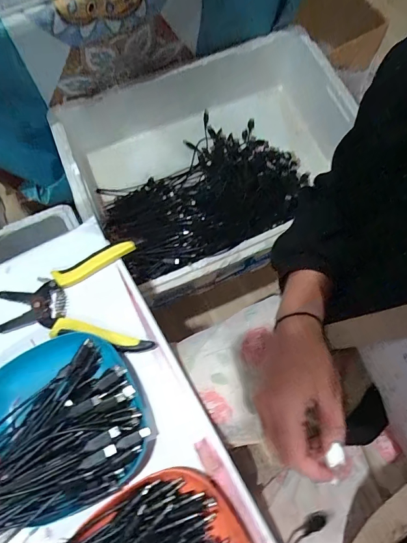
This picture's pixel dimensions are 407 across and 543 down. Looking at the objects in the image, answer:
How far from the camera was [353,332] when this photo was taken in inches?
12.68

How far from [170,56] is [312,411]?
735 millimetres

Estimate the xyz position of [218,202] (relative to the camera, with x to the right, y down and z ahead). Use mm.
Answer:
(30, -134, 739)

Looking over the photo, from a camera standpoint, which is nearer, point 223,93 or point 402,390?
point 402,390

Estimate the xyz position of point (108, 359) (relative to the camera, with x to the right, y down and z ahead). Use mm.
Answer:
(-89, 82, 357)

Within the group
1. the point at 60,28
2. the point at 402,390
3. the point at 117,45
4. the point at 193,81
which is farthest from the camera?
the point at 193,81

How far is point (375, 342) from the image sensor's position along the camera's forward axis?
303 mm

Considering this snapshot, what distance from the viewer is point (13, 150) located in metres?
0.73

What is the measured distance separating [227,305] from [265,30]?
0.60m

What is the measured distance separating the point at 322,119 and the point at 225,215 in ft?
1.19

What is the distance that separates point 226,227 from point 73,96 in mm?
390

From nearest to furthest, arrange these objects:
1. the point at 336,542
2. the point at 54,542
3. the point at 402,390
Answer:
the point at 402,390, the point at 54,542, the point at 336,542

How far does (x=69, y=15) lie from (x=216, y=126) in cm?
40.2

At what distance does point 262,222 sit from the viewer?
772 millimetres

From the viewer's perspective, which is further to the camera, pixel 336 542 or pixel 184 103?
pixel 184 103

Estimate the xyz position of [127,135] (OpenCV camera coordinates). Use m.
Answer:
(-0.175, -0.312, 0.867)

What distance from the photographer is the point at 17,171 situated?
753mm

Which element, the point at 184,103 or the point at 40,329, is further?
the point at 184,103

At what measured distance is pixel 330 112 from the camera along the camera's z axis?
87.6 cm

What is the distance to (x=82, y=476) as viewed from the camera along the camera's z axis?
30.1 centimetres

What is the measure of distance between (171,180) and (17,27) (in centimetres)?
34.6

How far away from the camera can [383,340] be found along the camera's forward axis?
294mm
